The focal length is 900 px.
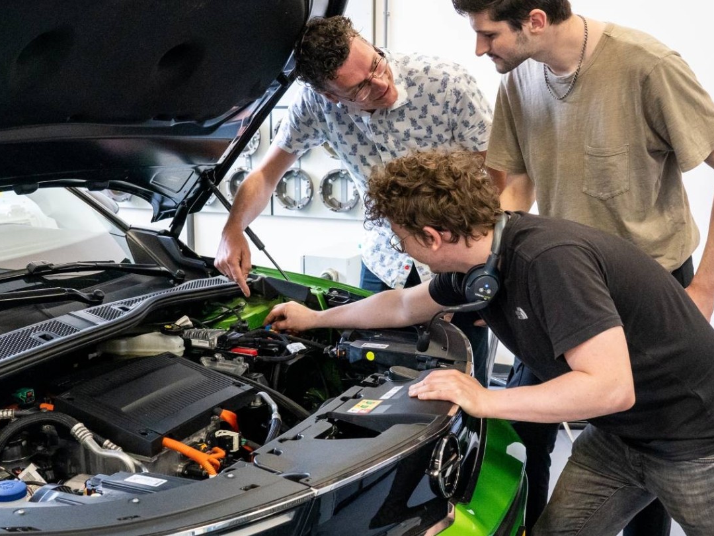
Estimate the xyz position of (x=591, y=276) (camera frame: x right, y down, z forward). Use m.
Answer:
(0.42, 0.02, 1.66)

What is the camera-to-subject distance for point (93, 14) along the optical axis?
180cm

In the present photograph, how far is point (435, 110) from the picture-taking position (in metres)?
2.69

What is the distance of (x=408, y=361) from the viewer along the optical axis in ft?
6.92

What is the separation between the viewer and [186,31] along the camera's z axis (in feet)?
6.75

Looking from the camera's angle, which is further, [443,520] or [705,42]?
[705,42]

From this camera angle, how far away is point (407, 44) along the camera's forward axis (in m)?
4.86

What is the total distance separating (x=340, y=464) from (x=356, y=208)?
3.84 m

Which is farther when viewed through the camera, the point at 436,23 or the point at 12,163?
the point at 436,23

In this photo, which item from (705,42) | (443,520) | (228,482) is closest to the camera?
(228,482)

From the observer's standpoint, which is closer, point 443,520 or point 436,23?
point 443,520

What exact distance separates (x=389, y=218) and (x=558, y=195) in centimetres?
78

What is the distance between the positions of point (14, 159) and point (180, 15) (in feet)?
1.87

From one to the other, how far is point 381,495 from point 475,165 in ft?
2.23

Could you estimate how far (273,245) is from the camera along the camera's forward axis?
569cm

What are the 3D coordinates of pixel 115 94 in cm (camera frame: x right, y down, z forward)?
(-59, -42, 216)

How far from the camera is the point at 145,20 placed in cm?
192

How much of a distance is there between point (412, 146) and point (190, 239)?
3542 mm

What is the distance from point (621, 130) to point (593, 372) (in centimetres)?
88

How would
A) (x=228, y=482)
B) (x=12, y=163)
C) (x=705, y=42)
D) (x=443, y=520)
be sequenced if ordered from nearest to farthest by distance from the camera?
(x=228, y=482) < (x=443, y=520) < (x=12, y=163) < (x=705, y=42)

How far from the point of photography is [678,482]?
190 cm

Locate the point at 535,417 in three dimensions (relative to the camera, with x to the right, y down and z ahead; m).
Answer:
(0.33, 0.28, 1.68)

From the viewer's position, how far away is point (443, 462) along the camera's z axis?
169cm
